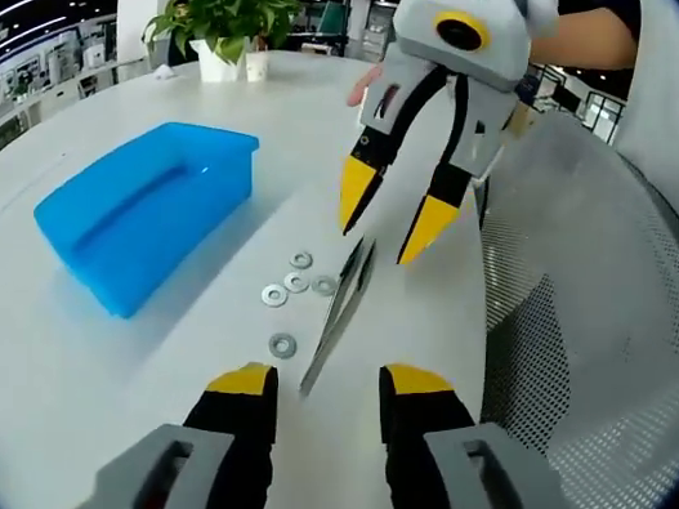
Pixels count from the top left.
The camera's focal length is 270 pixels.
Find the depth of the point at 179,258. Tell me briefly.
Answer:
About 16.2 centimeters.
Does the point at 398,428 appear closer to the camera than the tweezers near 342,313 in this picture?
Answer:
yes
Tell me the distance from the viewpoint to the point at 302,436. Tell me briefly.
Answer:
Depth: 10.8 centimeters.
